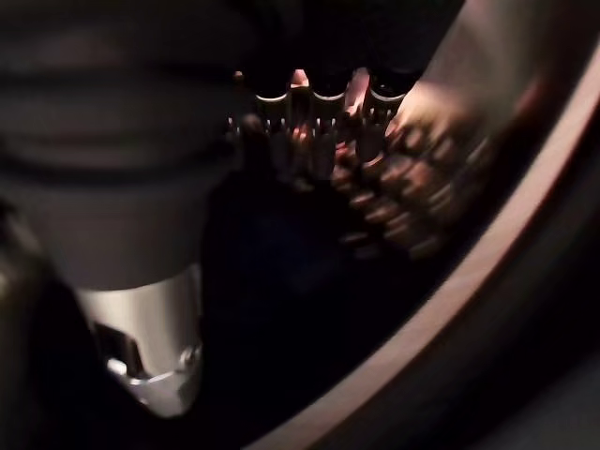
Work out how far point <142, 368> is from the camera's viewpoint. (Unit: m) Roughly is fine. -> Maybe 0.08 m.
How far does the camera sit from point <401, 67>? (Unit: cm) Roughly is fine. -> I'd estimate 7 cm.
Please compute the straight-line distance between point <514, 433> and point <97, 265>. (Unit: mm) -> roughly 115 mm
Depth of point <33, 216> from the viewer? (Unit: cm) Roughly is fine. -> Looks like 6 cm.
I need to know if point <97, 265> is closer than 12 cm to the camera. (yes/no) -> Yes
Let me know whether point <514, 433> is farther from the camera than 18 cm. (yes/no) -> No
